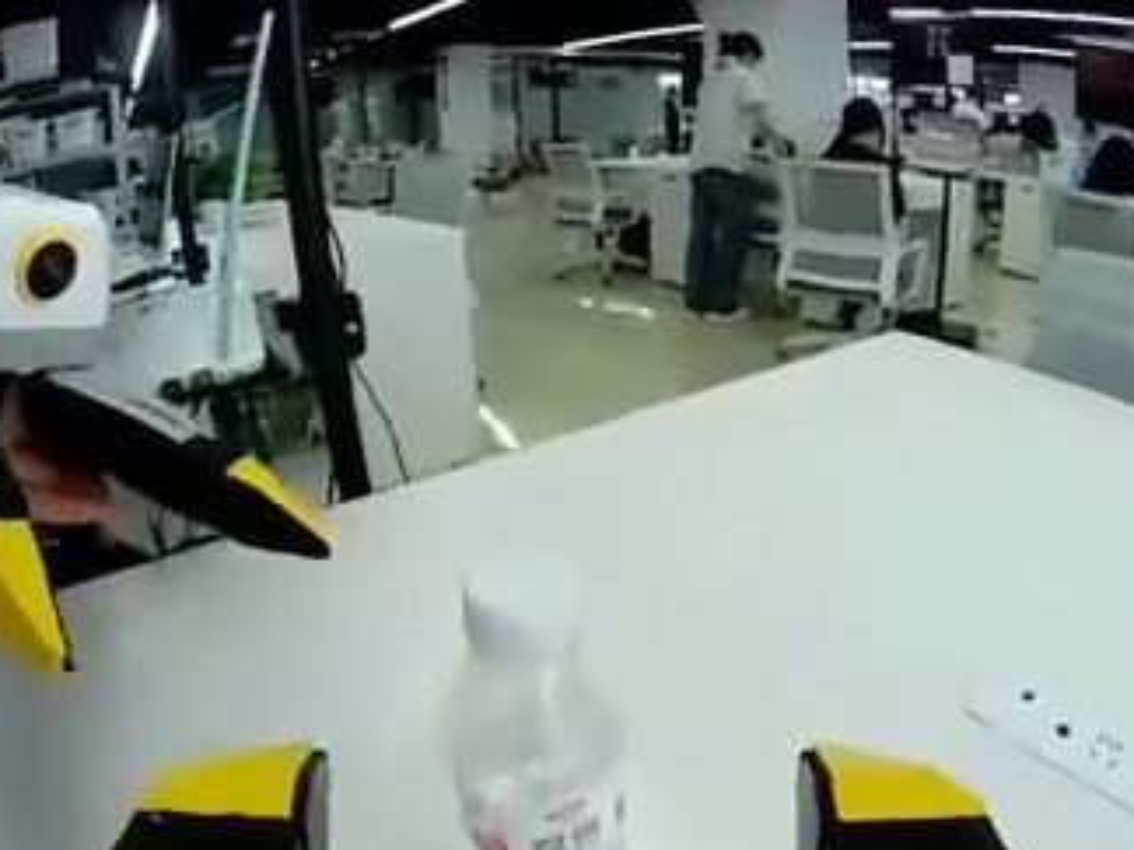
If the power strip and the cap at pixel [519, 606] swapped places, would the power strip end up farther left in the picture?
yes
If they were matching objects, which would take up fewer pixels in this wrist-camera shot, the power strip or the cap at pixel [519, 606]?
the power strip
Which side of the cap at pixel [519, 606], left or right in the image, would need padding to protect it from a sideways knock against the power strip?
right
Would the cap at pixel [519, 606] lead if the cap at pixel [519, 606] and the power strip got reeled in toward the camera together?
yes
